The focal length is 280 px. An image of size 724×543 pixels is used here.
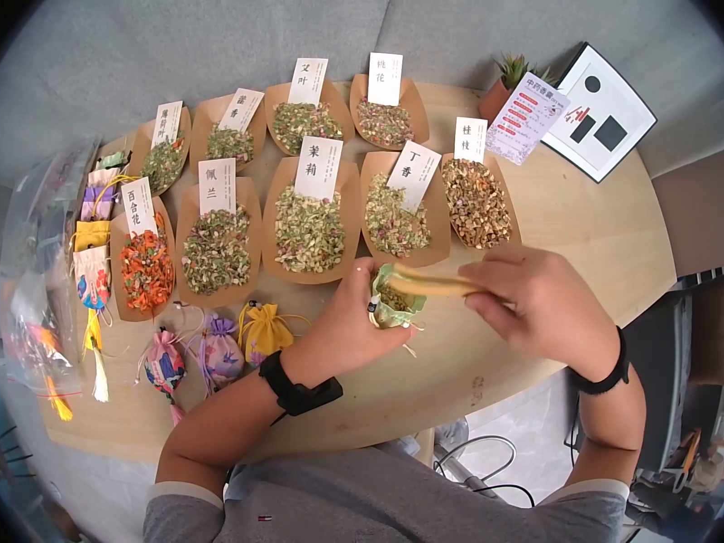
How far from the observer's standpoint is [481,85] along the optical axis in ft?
1.545

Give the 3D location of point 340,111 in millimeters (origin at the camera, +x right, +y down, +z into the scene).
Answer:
(-35, -256, 392)

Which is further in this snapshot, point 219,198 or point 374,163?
point 374,163

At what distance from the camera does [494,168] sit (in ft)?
1.315

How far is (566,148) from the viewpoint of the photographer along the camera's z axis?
1.528 feet

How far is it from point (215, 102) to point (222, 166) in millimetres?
161

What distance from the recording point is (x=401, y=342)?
284 millimetres

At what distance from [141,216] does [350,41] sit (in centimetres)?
41.6

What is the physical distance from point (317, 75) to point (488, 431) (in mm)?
1506

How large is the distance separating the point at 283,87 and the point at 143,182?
0.272 meters

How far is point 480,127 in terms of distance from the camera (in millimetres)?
369

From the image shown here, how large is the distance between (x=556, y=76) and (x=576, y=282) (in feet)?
1.507

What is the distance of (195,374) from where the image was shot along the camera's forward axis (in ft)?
1.008

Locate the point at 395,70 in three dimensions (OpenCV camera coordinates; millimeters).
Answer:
(55, -347, 384)

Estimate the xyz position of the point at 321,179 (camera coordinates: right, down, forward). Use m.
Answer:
(-0.055, -0.126, 0.363)

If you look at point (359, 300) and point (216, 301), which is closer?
point (359, 300)

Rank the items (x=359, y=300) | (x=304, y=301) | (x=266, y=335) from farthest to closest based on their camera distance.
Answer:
(x=304, y=301) > (x=266, y=335) > (x=359, y=300)

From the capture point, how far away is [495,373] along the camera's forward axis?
0.373m

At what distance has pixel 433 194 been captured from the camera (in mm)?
380

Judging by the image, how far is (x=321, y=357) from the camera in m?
0.255

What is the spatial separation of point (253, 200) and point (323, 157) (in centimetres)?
11.0

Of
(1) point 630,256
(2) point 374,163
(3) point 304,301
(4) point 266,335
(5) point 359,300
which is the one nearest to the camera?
(5) point 359,300

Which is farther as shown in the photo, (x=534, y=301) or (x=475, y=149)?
(x=475, y=149)
